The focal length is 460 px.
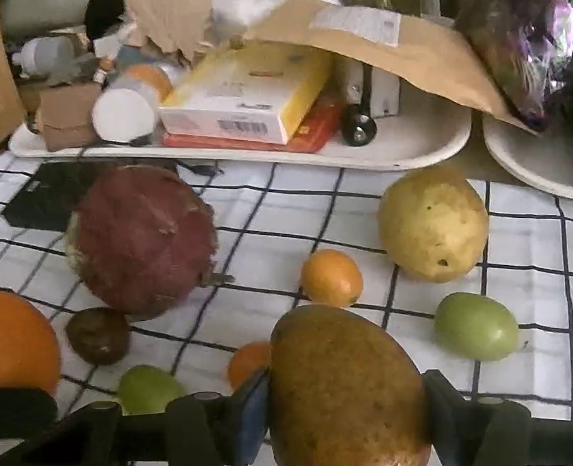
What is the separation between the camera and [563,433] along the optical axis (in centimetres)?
7.4

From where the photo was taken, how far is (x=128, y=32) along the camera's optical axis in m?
0.34

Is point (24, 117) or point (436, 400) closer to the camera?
point (436, 400)

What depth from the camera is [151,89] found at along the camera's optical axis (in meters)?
0.35

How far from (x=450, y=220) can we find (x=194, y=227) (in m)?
0.12

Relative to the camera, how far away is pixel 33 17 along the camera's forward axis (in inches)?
31.09

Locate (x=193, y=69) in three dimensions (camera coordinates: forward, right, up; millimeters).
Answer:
(386, -82, 140)

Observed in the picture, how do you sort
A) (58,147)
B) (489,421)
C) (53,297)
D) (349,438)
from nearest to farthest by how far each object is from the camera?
(489,421)
(349,438)
(53,297)
(58,147)

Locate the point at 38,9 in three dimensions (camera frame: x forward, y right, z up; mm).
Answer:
(783, -510, 451)

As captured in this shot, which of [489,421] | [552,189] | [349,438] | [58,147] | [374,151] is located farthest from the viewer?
[58,147]

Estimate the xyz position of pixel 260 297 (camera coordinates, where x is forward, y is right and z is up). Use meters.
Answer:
(0.245, -0.014, -0.033)

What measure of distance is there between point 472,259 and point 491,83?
0.16 meters

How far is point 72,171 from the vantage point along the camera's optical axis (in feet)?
1.14

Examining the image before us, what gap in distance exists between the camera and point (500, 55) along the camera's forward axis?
0.29 metres

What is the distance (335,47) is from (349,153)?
8.0cm

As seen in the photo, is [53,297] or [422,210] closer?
[422,210]

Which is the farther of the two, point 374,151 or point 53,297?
point 374,151

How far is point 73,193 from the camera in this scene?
1.079 feet

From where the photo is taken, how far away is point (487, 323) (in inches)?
7.27

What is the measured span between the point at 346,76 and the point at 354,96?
1.7 cm

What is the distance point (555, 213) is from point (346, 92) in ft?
0.59

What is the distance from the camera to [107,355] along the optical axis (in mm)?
221

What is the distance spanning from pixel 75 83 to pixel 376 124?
25.5cm
